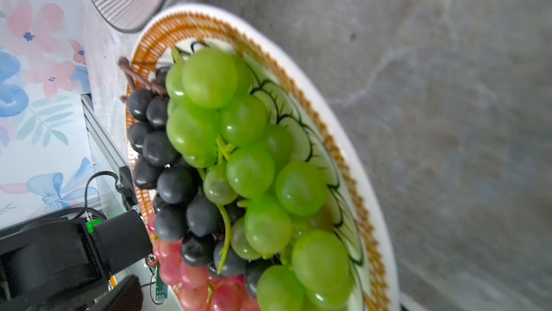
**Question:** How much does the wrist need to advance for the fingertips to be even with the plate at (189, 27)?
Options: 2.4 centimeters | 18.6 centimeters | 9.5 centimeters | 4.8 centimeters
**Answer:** 4.8 centimeters

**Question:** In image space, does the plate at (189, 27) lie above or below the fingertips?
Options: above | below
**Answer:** above

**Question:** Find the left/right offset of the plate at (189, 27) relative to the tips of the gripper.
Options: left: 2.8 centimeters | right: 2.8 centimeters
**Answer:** left: 2.8 centimeters

